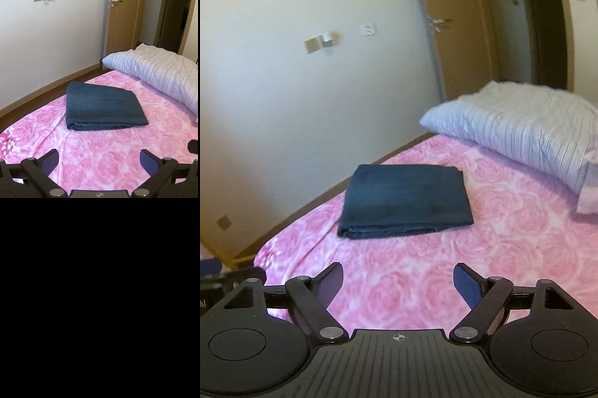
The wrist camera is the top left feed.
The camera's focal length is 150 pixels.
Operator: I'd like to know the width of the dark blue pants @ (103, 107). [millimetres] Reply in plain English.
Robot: 333 millimetres or so.
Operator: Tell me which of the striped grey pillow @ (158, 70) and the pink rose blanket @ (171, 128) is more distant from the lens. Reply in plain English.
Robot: The striped grey pillow sits farther back.
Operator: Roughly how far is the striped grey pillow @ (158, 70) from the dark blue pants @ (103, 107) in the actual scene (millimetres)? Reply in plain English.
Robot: roughly 409 millimetres
